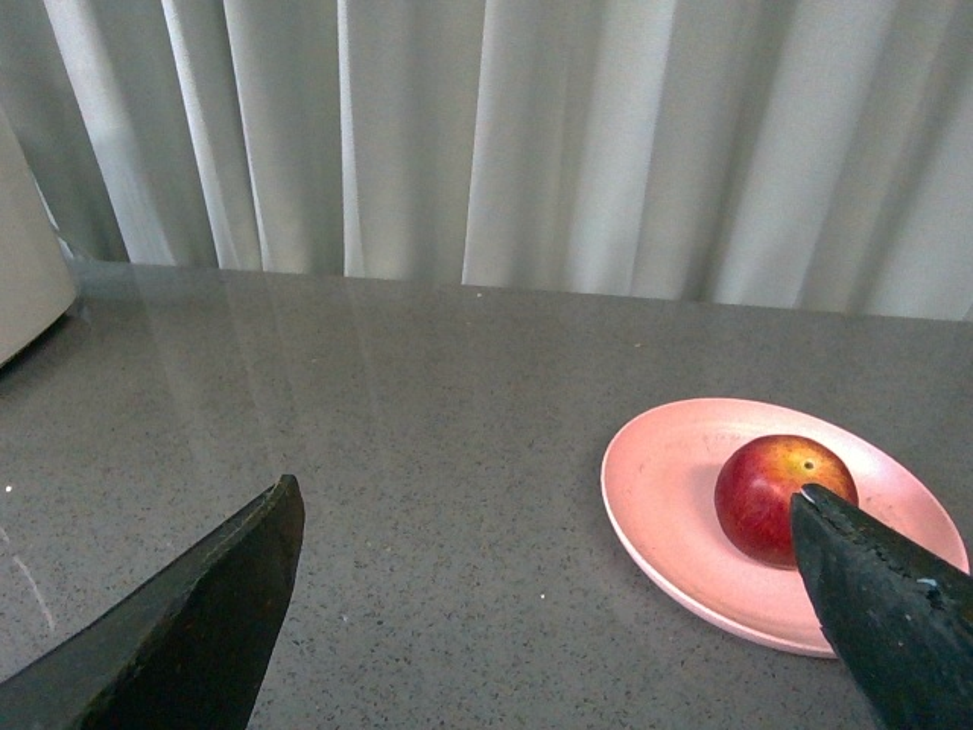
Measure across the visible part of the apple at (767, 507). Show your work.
True size ≈ 8.2 cm
Edges: (733, 543), (826, 447)
Size in the image = √((826 − 733)² + (543 − 447)²) = 134 px
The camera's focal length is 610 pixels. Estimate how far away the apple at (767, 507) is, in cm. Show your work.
Distance from the camera = focal length × true size ÷ size in the image = 610 × 8.2 ÷ 134 = 37.3 cm
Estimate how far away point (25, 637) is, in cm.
34.4
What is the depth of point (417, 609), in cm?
35.9
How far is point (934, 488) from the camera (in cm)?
45.1
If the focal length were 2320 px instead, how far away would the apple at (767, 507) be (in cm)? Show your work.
Distance from the camera = focal length × true size ÷ size in the image = 2320 × 8.2 ÷ 134 = 142.0 cm
